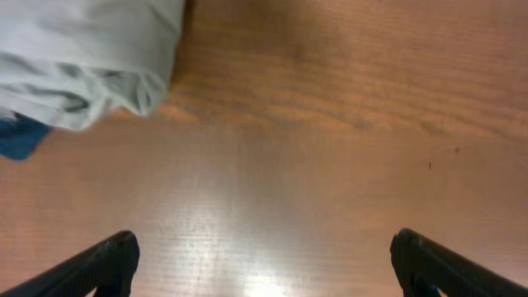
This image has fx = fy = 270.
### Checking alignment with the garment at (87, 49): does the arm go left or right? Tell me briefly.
It's left for the garment at (87, 49).

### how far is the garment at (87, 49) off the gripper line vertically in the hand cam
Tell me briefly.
Should be 5.6 centimeters up.

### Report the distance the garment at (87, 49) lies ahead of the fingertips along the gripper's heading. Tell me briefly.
That'd be 10.2 centimeters.

